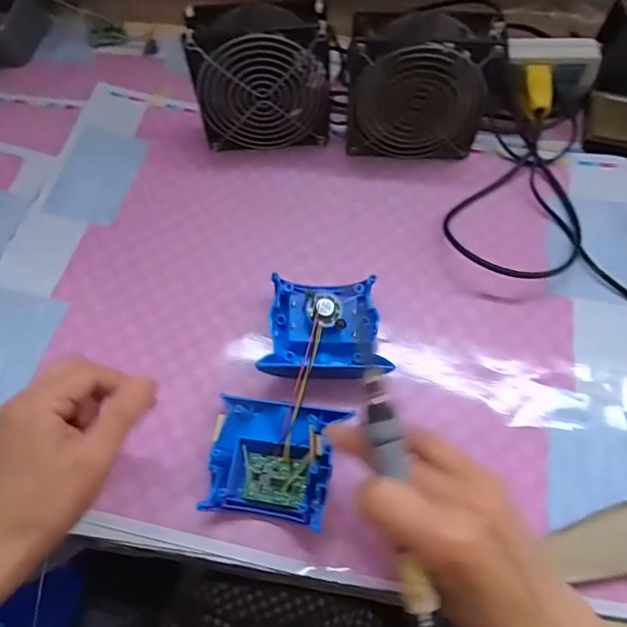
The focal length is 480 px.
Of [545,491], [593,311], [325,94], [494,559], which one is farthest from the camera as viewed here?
[325,94]

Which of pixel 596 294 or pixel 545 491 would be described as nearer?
pixel 545 491

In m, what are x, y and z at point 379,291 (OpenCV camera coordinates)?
(0.055, -0.018, 0.406)

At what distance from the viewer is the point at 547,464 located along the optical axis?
0.340 metres

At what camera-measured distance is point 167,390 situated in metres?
0.370

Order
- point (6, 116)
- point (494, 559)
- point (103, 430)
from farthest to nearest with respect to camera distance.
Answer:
point (6, 116)
point (103, 430)
point (494, 559)

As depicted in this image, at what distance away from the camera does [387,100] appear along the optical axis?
1.401 ft

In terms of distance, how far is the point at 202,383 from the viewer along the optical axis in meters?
0.374

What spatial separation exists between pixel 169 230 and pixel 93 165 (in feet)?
0.392

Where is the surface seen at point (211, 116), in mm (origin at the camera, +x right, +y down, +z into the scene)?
(-94, -182, 450)

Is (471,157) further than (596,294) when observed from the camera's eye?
Yes

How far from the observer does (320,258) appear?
0.431 m

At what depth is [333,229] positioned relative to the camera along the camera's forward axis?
17.41 inches

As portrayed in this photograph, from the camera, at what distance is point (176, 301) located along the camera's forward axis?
0.407m

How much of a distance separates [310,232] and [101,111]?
257mm

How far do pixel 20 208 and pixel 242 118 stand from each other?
0.225 m

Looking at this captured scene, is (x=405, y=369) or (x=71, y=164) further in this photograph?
(x=71, y=164)

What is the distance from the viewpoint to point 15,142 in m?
0.499

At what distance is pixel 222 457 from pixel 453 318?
0.213m

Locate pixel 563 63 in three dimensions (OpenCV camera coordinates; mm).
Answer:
(240, -241, 475)

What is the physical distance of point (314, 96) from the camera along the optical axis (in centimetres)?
44.3

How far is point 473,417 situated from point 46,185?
1.439ft

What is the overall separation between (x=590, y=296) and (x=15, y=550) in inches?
17.09
